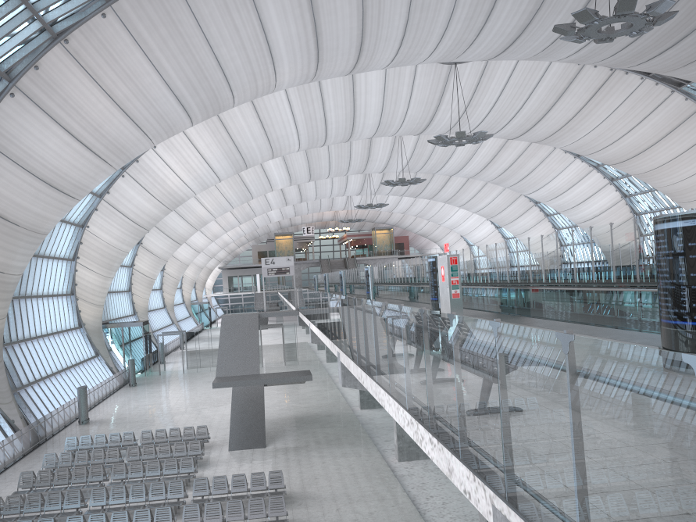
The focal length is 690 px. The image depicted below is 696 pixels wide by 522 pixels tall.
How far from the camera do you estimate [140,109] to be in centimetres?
2804

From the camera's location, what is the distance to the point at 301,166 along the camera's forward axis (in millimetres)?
64442

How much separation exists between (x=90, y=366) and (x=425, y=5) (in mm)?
30902

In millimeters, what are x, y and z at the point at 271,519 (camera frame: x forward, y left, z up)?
(18573, 2061, -6952)

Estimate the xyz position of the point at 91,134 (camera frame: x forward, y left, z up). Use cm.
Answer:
(2763, 1025, 503)

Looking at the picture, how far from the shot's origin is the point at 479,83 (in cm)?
4524

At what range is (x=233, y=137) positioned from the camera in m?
44.8

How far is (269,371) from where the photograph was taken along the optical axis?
49743 millimetres

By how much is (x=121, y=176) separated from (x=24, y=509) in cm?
2723

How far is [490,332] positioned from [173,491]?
17636 mm

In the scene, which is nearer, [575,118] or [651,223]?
[651,223]

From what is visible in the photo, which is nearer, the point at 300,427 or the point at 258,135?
the point at 300,427

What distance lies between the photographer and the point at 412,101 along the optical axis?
46356mm

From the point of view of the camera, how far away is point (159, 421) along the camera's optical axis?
33.4 m

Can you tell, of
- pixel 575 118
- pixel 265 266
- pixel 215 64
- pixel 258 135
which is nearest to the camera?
pixel 215 64

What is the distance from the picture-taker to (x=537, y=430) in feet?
11.4

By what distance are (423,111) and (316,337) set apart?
91.8 feet

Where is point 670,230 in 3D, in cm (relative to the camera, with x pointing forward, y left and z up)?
(816, -379, 36)

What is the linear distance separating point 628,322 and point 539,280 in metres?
7.72

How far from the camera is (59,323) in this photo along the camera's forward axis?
41.8 m

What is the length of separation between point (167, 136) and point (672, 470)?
104 feet

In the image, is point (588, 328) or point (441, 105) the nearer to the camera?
point (588, 328)

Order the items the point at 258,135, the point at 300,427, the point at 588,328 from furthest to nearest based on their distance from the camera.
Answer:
the point at 258,135 → the point at 300,427 → the point at 588,328
